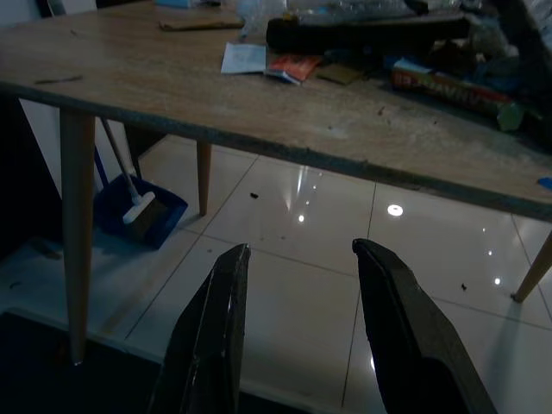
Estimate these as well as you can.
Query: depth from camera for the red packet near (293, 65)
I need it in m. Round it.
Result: 0.44 m
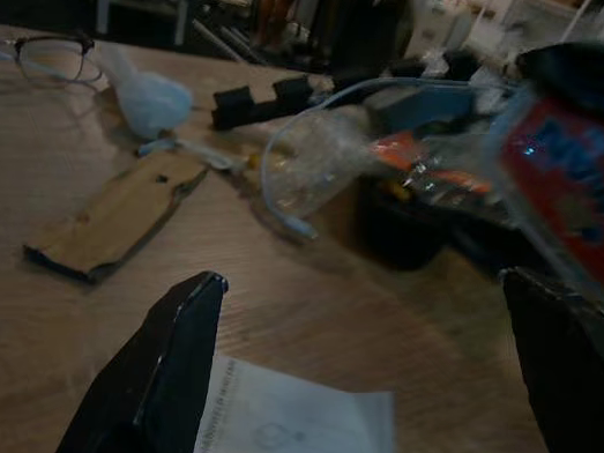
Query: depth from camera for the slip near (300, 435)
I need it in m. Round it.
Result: 0.20 m
